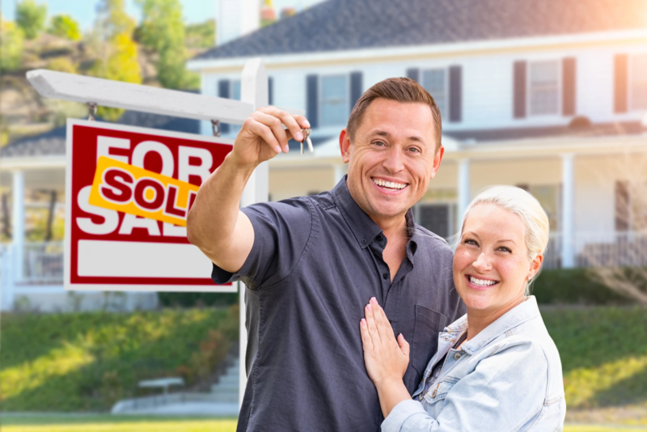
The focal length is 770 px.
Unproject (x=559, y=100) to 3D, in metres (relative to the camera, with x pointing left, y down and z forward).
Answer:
(-5.60, -2.74, 18.30)

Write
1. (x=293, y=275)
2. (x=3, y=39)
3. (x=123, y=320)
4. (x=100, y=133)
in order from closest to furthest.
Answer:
(x=293, y=275)
(x=100, y=133)
(x=123, y=320)
(x=3, y=39)

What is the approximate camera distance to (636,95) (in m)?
17.8

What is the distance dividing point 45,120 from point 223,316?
1273 inches

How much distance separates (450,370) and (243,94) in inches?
63.7

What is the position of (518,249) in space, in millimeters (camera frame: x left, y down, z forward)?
(-580, 100, 2287)

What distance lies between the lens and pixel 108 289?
313cm

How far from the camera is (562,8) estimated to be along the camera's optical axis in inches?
771

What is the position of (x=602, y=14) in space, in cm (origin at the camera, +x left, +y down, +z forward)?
(-693, -500, 1914)

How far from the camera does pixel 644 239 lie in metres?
16.3

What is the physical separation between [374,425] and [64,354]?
49.8 ft

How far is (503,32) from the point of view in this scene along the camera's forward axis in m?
19.0

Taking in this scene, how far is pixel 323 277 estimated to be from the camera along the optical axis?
7.30 ft

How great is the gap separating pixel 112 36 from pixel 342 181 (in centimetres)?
4494

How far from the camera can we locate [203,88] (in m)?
20.8

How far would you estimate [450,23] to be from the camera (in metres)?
19.9

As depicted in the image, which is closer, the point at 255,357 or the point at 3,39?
the point at 255,357

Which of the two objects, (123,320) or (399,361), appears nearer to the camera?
(399,361)

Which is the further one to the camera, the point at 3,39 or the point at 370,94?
the point at 3,39

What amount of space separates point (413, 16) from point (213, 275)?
19.5 metres

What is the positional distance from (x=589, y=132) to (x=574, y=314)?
4.70 metres

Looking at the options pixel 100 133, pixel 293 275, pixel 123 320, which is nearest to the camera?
pixel 293 275

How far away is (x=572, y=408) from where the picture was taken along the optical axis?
12.7 meters
